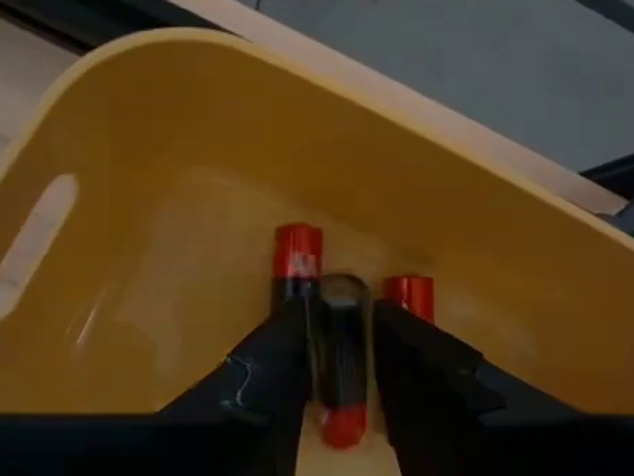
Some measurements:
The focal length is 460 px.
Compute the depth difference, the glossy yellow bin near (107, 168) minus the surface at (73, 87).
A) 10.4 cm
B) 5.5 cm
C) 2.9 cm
C) 2.9 cm
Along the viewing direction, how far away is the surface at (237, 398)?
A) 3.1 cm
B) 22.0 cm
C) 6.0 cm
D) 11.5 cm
C) 6.0 cm
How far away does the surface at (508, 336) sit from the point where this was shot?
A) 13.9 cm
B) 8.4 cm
A) 13.9 cm
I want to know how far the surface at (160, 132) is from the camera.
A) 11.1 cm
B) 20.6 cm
A) 11.1 cm
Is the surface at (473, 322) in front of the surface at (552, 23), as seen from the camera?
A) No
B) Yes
B) Yes
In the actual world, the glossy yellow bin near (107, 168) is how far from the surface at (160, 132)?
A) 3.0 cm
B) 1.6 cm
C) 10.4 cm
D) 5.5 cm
B) 1.6 cm
